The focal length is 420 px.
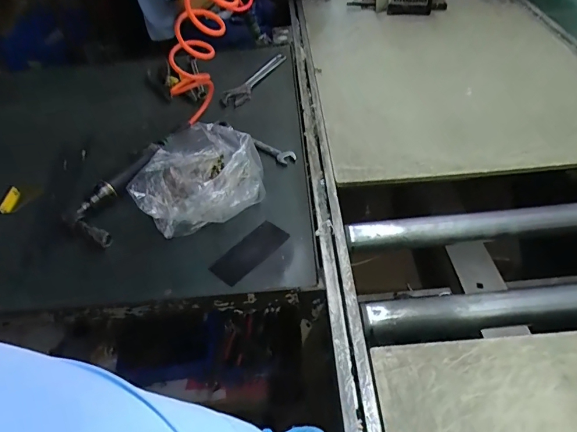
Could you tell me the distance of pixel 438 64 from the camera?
2.952 ft

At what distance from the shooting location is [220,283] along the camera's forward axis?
22.70 inches

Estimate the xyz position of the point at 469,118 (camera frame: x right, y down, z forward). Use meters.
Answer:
(0.354, -0.191, 0.818)

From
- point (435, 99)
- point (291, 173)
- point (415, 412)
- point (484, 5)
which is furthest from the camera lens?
point (484, 5)

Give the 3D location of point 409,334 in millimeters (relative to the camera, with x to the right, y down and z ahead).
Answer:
(160, 157, 553)

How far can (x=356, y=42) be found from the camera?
1.042 m

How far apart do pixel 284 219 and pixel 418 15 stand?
2.754 feet

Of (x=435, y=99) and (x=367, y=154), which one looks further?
(x=435, y=99)

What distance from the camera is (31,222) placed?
2.301ft

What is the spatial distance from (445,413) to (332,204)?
0.340m

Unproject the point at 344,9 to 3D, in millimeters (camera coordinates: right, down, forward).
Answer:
(161, -598, 1206)

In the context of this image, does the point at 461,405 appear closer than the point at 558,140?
Yes

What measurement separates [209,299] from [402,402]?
269 mm

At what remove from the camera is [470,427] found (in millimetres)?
443

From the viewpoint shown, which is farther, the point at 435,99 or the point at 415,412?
the point at 435,99

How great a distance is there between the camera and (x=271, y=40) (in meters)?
1.080

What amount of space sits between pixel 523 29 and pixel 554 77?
0.214 m

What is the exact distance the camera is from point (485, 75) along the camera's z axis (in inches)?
34.45

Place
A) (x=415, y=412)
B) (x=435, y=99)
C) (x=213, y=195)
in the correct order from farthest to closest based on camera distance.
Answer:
(x=435, y=99)
(x=213, y=195)
(x=415, y=412)

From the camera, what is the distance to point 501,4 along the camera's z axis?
114.3 centimetres

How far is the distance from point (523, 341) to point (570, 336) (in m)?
0.057

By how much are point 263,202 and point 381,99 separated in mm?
350

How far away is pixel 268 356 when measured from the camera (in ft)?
2.720
